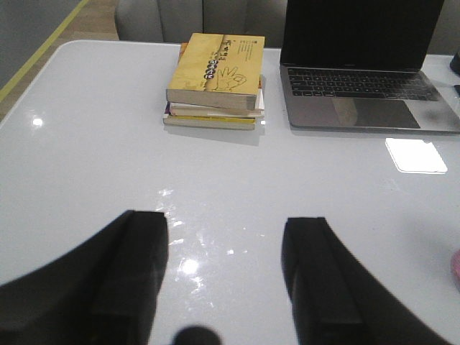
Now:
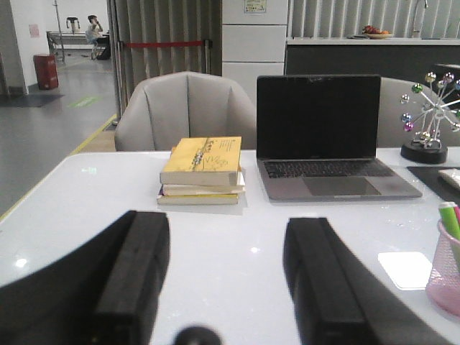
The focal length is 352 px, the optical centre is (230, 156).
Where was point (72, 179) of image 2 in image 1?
[68, 79]
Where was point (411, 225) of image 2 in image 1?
[447, 172]
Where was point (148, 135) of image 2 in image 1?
[154, 14]
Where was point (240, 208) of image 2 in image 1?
[257, 136]
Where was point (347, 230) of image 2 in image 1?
[374, 175]
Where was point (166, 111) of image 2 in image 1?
out of view
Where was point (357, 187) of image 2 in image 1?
[393, 116]
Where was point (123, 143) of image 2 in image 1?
[124, 25]
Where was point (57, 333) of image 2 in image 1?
on the gripper
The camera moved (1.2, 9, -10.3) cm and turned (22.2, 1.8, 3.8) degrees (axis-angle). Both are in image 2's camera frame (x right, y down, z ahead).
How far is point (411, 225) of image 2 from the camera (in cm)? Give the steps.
Match in image 1: (447, 172)
Lens distortion: small
Corrected for the turn = (447, 172) rotated by (-22.2, -1.8, -3.8) degrees = (456, 301)
Disparity in y = 301 - 225 = 76 px
Pixels from centre = 301 - 156 = 145 px
Depth = (focal length * move down - pixels from centre * move ahead) / disparity = (352 * 9 - 145 * (-10.3)) / 76 = (3168 - (-1493.5)) / 76 = 4661.5 / 76 = 61.3 cm
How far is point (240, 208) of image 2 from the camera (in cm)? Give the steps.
Match in image 1: (257, 136)
Lens distortion: small
Corrected for the turn = (257, 136) rotated by (-22.2, -1.8, -3.8) degrees = (250, 275)
Disparity in y = 275 - 208 = 67 px
Pixels from centre = 275 - 156 = 119 px
Depth = (focal length * move down - pixels from centre * move ahead) / disparity = (352 * 9 - 119 * (-10.3)) / 67 = (3168 - (-1225.7)) / 67 = 4393.7 / 67 = 65.6 cm
